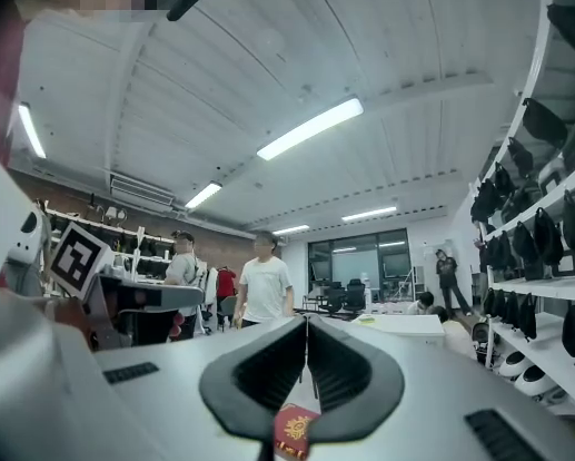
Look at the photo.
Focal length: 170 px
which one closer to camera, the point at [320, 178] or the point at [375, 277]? the point at [320, 178]
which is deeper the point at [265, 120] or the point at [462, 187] the point at [462, 187]
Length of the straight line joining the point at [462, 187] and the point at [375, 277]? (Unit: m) 3.20 m
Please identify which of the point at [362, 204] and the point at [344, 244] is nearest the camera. the point at [362, 204]
